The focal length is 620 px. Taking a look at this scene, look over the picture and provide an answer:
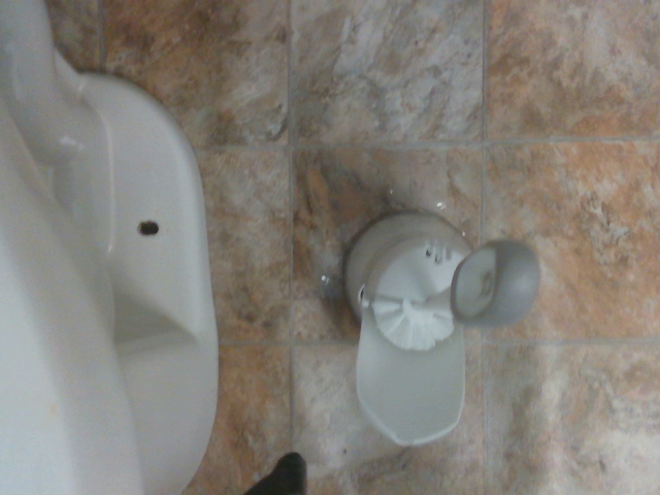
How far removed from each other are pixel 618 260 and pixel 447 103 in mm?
236

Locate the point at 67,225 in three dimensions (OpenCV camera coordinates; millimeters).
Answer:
(-151, -9, 360)

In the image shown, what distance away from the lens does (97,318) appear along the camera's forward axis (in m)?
0.332

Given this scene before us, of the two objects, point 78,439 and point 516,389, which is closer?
point 78,439

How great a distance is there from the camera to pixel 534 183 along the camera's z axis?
64.1 centimetres

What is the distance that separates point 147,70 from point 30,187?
0.366 m

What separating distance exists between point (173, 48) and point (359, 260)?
0.297 meters

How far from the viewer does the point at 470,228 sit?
647 mm

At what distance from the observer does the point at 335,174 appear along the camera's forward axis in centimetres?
65.3

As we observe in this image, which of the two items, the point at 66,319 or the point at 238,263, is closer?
the point at 66,319

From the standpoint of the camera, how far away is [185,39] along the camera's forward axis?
0.658 metres

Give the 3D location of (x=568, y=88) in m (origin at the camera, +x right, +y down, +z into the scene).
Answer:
(0.239, -0.154, 0.638)

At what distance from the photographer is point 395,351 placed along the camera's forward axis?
561 mm

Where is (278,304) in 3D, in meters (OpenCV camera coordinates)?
(-0.056, 0.068, 0.659)

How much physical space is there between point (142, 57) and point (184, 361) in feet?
1.049

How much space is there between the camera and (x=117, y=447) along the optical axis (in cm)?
31.5

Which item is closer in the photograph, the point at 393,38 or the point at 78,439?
the point at 78,439

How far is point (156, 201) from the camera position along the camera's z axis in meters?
0.642

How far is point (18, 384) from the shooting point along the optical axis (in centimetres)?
28.2

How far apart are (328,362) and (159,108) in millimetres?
318

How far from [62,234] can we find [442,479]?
0.477 m
